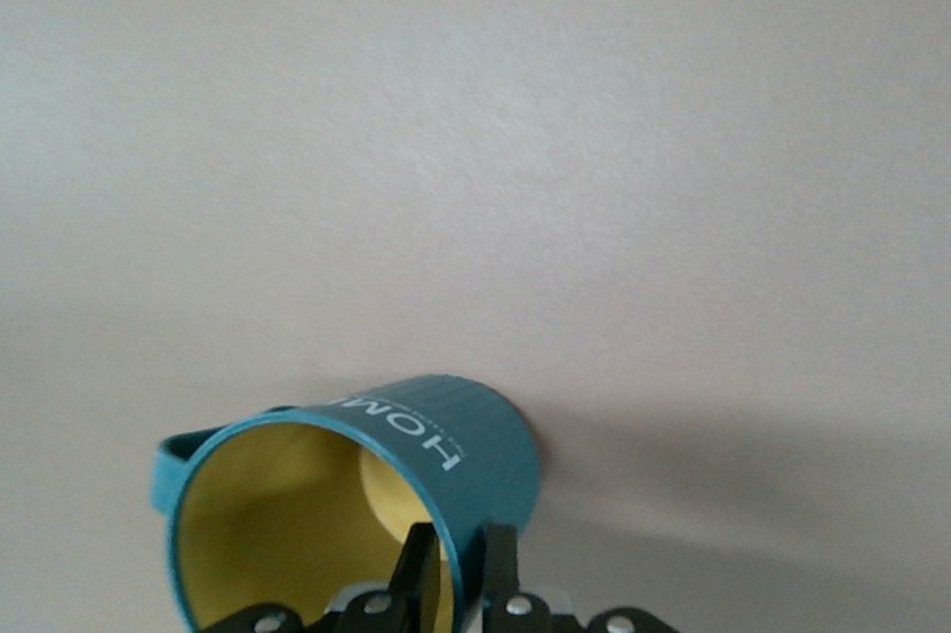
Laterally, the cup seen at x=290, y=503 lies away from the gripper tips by 6.4 centimetres to the left.
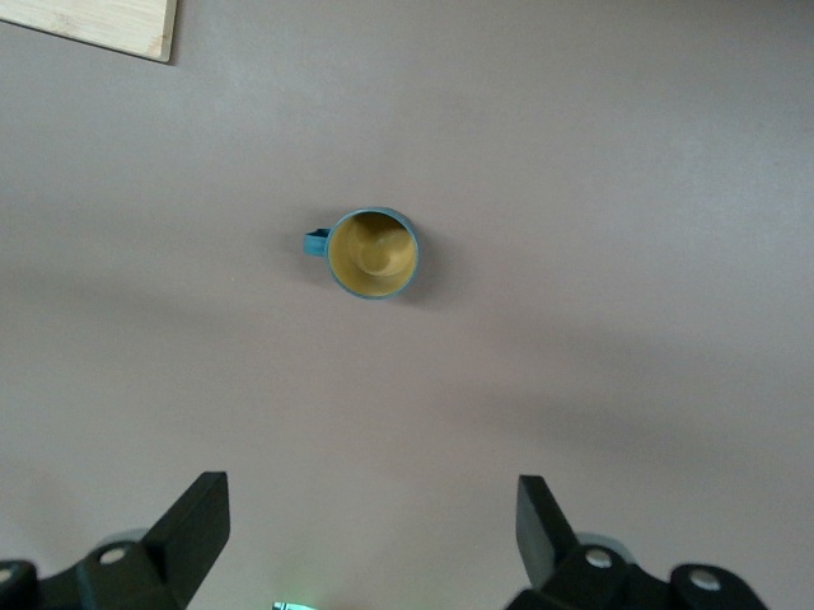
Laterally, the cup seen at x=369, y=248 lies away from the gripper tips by 2.9 centimetres to the left.
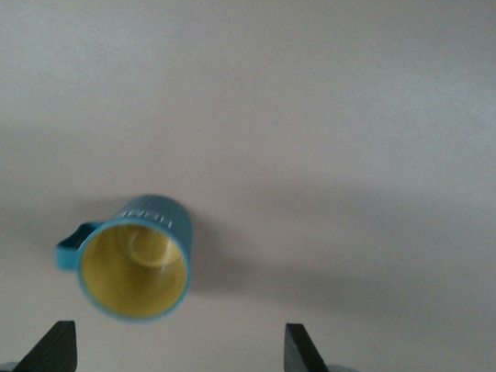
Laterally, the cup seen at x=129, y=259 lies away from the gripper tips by 6.3 centimetres to the left.
